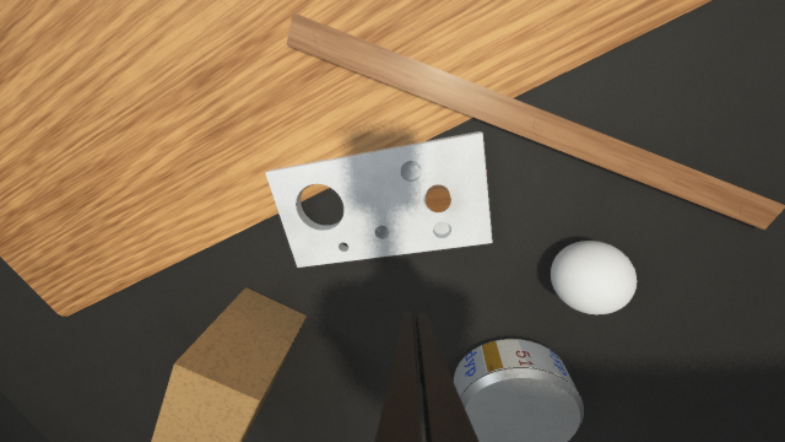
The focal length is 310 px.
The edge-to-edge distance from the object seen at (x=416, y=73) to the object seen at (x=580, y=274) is 0.039 meters.
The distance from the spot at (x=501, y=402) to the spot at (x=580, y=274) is 0.105 meters.
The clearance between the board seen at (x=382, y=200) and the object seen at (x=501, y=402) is 0.082 meters.
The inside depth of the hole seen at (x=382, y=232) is 0.007 meters.
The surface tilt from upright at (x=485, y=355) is 0 degrees.
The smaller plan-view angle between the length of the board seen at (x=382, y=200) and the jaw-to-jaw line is 10 degrees.
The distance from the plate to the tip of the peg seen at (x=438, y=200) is 0.008 meters.
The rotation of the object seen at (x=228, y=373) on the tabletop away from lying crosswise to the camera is 63 degrees.
